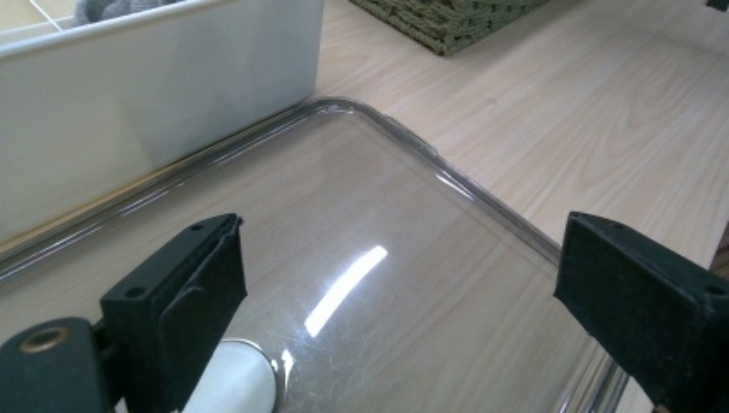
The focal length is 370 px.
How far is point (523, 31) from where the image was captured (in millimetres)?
317

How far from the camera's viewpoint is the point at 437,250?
17.5 cm

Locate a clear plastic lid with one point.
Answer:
(370, 224)

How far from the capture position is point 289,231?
0.172m

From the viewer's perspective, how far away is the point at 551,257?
0.179m

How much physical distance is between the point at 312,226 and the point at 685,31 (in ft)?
1.381

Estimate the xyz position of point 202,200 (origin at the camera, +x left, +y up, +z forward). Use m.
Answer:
(0.076, 0.002, 0.176)

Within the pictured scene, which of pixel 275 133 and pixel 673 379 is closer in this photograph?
pixel 673 379

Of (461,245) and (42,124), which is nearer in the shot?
(42,124)

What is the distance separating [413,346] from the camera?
5.78 inches

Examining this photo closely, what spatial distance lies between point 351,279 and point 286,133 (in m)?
0.095

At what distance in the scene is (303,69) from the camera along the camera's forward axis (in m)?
0.205

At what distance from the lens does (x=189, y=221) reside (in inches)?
6.63

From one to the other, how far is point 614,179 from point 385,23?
20.1cm

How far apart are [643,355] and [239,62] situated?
175 millimetres

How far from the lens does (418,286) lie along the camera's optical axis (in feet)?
0.534

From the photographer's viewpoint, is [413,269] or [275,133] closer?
[413,269]

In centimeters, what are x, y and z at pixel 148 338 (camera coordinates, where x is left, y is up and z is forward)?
(3.4, -2.1, 5.9)
